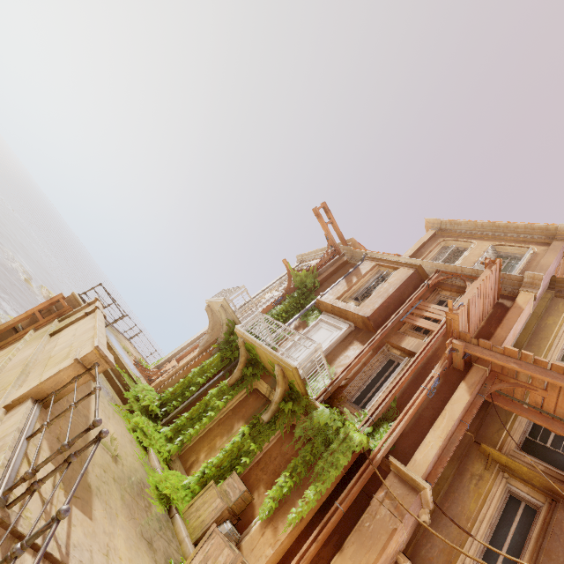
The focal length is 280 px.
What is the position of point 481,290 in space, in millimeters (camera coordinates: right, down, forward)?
(6409, 269, 9055)

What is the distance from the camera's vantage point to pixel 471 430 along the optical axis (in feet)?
27.9

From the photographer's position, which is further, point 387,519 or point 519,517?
point 519,517

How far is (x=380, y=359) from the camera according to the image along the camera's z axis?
33.3 ft

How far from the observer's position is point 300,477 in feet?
23.6

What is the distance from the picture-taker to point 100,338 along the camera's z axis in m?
6.09

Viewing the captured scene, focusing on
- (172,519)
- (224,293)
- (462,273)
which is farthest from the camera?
(224,293)

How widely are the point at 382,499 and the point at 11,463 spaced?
22.3ft

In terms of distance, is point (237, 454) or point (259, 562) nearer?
point (259, 562)

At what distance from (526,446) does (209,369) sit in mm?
10814

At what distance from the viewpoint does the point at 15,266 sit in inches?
1700

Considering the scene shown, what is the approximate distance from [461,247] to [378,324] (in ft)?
22.5

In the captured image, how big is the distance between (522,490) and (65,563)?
391 inches

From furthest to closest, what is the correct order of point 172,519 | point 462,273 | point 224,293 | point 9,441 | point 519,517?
point 224,293 → point 462,273 → point 519,517 → point 172,519 → point 9,441

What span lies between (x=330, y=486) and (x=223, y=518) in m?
2.72

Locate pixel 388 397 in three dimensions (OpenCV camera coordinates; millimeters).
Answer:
(3145, 3406, 8352)

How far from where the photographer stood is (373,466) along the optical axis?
22.5 ft

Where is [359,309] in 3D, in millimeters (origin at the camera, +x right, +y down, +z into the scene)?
(3187, 1147, 11656)

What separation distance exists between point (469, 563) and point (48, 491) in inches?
352

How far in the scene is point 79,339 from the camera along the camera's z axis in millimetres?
6828

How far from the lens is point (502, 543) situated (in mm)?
6859

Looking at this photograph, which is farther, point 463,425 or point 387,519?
point 463,425

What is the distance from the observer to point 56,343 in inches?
302
